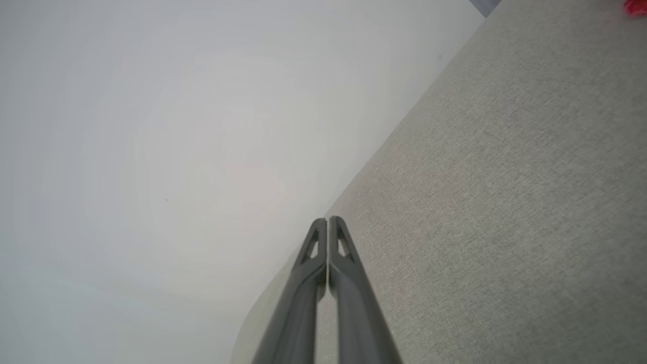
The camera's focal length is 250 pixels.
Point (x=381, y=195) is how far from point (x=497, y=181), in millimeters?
approx. 144mm

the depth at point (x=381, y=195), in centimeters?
approx. 32.0cm

